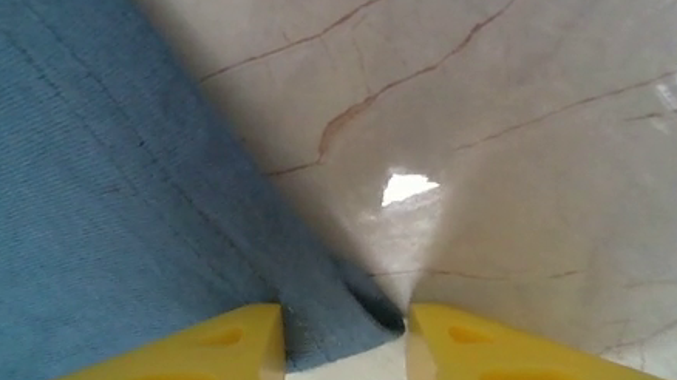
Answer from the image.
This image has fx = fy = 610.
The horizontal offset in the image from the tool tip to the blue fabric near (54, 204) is 0.042 meters to the left.
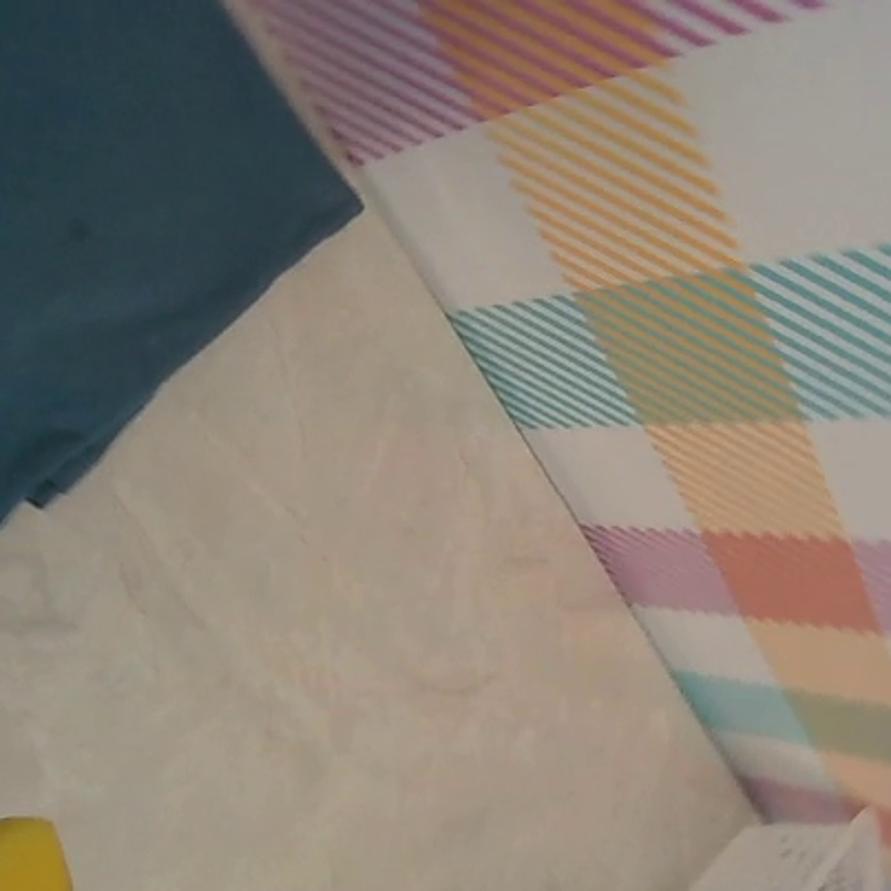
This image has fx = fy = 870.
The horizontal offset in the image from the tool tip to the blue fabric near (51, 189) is 0.147 meters to the left.
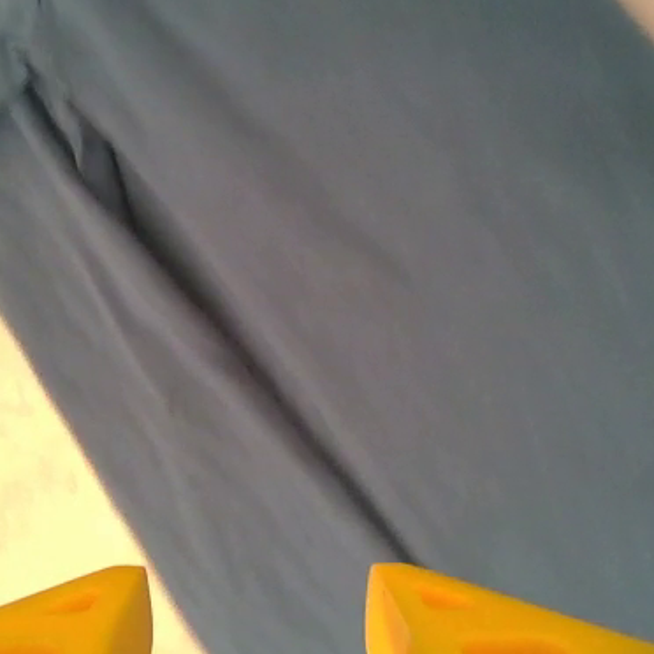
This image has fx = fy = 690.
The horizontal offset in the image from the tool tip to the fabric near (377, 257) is 0.031 meters to the right.
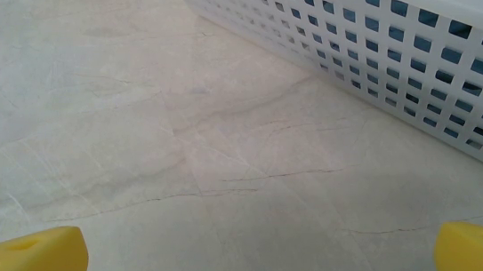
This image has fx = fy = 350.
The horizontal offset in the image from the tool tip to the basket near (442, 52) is 0.072 meters to the right.
